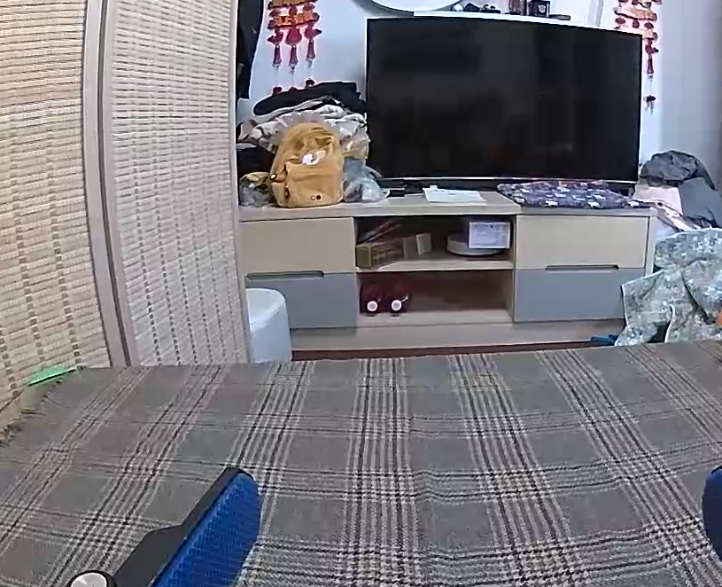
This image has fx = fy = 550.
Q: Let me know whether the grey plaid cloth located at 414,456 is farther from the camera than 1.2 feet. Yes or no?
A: yes
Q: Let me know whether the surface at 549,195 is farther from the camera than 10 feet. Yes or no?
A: no
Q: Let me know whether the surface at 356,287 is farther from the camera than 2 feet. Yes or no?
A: yes
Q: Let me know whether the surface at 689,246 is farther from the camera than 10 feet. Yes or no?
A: no
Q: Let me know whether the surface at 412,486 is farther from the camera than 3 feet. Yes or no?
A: no
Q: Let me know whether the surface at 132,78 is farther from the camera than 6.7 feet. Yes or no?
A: no
